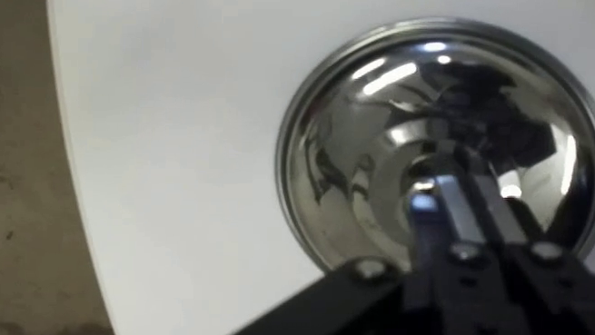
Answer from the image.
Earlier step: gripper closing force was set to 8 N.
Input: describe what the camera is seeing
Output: A dark gripper is over a shiny round metal lid on a white table, with a brownish floor visible at the left.
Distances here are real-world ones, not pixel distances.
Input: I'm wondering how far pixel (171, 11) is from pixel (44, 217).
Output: 116.2 centimetres.
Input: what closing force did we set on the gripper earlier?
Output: The gripper closing force was set to 8 N.
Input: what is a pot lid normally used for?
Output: It covers a pot to keep in heat and steam while cooking.
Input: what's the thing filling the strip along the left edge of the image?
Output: A brownish floor
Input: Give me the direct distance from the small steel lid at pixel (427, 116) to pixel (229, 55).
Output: 6.1 centimetres.
